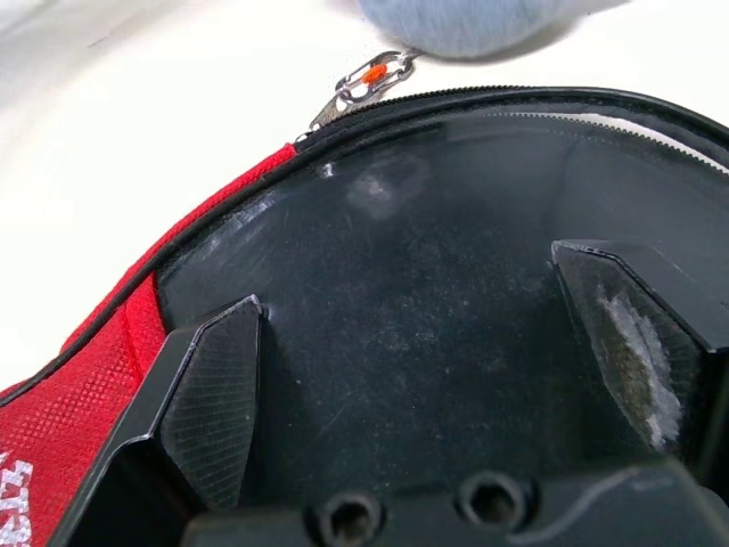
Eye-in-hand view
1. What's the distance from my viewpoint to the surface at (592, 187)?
The depth of the surface at (592, 187) is 10.7cm.
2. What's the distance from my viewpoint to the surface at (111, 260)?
The depth of the surface at (111, 260) is 13.3cm.
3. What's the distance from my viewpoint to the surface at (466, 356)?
The depth of the surface at (466, 356) is 9.4cm.
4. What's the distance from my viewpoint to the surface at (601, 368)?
The depth of the surface at (601, 368) is 8.2cm.
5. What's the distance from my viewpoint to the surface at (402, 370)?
The depth of the surface at (402, 370) is 9.4cm.
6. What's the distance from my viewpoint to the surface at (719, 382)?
The depth of the surface at (719, 382) is 5.6cm.
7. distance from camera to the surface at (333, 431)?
Measured from the camera, the surface at (333, 431) is 9.1cm away.
